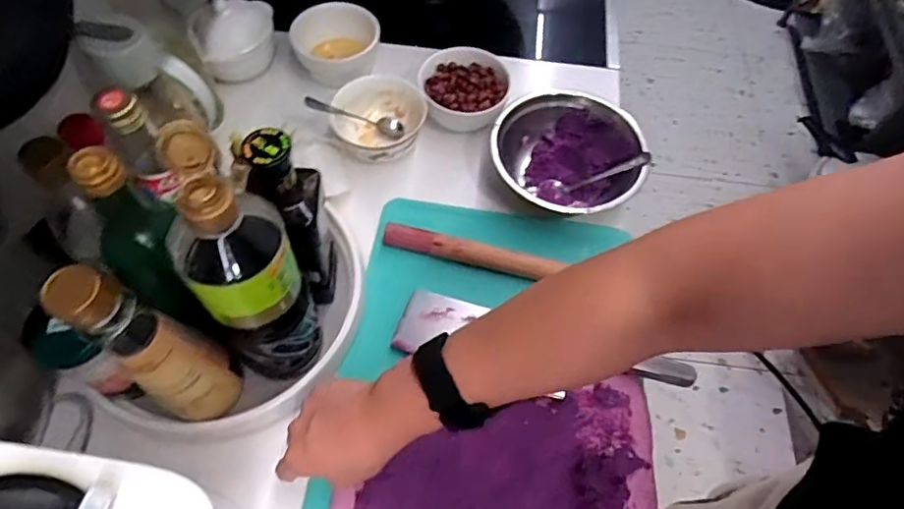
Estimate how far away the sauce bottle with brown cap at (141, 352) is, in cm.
42.6
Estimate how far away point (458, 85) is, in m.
0.706
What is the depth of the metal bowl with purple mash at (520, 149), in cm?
69.6
